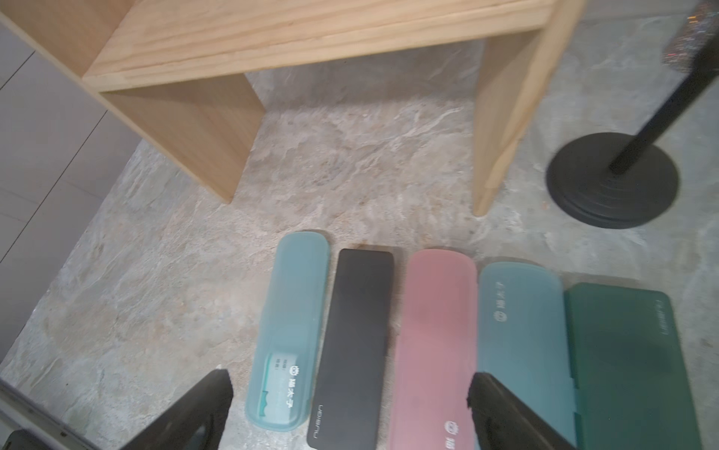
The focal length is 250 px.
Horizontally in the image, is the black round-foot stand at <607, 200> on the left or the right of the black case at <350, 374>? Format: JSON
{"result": "right"}
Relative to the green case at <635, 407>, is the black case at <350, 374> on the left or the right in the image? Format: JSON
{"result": "left"}
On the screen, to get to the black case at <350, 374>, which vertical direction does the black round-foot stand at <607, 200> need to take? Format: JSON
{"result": "down"}
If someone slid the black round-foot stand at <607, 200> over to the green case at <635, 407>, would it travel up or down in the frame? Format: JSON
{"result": "down"}
